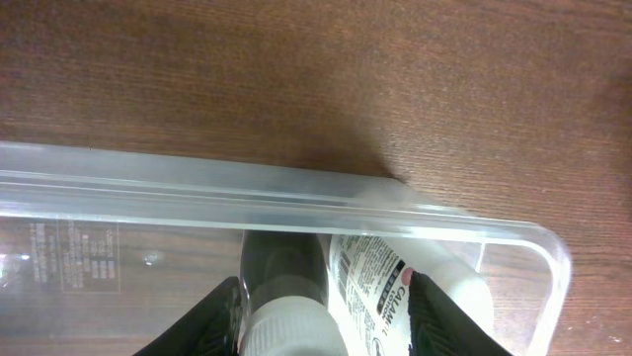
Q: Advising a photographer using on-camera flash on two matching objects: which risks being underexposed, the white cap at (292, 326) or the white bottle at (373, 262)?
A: the white bottle
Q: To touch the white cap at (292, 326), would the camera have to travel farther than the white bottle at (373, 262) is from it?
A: no
